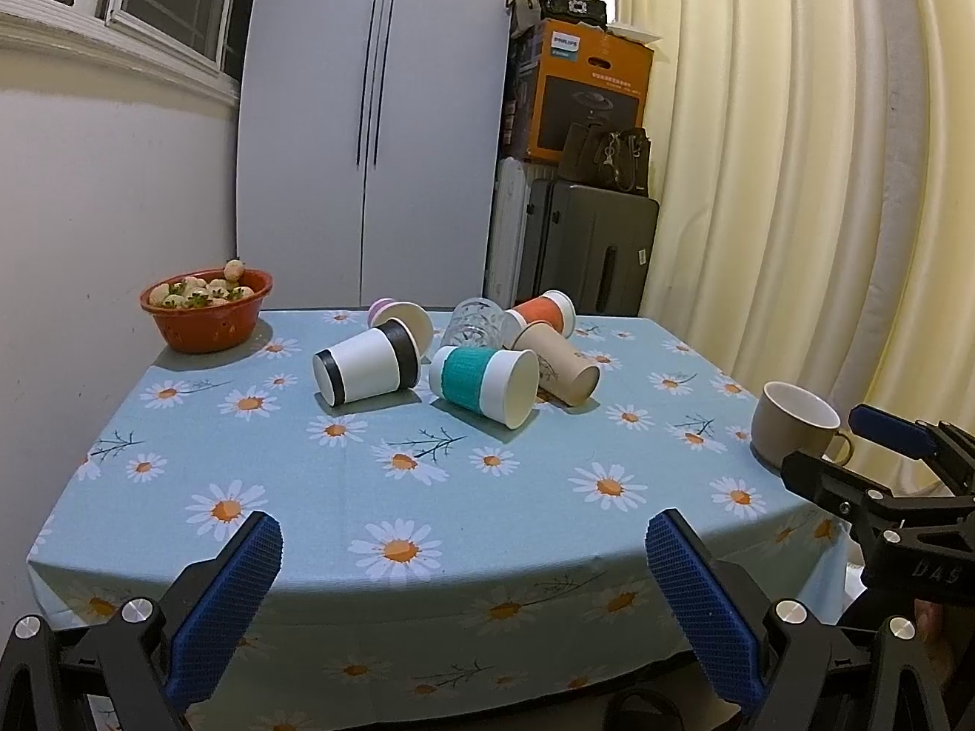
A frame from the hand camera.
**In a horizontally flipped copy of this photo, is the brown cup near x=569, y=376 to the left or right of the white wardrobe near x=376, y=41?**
left

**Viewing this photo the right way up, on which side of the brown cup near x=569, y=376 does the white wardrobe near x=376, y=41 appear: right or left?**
left

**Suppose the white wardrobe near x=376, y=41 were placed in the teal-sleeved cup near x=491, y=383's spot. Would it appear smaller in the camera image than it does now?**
no

